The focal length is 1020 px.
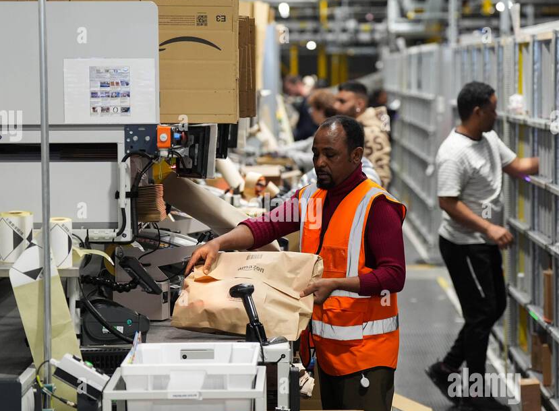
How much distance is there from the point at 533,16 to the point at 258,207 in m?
14.5

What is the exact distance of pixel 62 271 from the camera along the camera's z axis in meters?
3.04

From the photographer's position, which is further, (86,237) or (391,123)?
(391,123)

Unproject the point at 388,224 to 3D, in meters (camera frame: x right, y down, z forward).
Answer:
(0.38, 0.07, 3.59)

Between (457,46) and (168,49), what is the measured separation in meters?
6.33

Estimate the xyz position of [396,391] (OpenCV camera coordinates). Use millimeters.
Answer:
(746, 1180, 6449)

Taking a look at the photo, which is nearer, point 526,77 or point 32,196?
point 32,196

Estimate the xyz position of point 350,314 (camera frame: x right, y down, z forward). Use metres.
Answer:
(0.26, 0.39, 3.66)

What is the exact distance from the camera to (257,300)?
129 inches

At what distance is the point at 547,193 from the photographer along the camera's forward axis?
5994 mm

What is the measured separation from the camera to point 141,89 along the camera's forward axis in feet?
10.9

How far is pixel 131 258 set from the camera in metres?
3.54

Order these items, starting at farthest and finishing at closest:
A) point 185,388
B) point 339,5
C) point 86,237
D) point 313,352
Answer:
point 339,5 > point 313,352 > point 86,237 > point 185,388

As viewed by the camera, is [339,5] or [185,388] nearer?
[185,388]

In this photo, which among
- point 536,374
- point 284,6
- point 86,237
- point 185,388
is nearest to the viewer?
point 185,388

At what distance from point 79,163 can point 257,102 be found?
6268 mm

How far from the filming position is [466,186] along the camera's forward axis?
5904 mm

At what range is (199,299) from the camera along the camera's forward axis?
331 cm

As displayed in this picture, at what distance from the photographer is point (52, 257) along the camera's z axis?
303 cm

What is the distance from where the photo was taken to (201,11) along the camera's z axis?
12.1 feet

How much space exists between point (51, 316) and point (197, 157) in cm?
134

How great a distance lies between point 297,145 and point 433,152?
1.67m

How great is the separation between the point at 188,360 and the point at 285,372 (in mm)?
292
